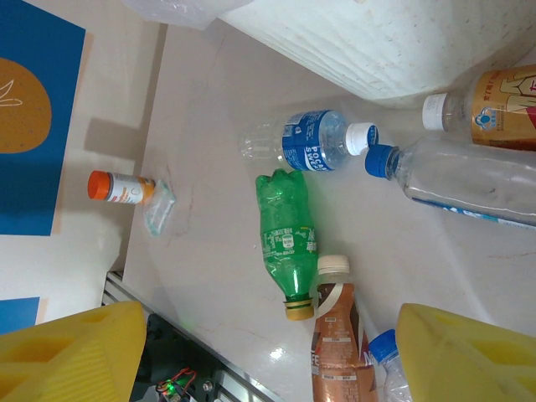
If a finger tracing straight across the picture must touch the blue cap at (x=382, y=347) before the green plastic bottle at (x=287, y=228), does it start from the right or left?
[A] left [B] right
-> B
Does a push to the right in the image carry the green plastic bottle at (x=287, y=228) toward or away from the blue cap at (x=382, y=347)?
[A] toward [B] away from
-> A
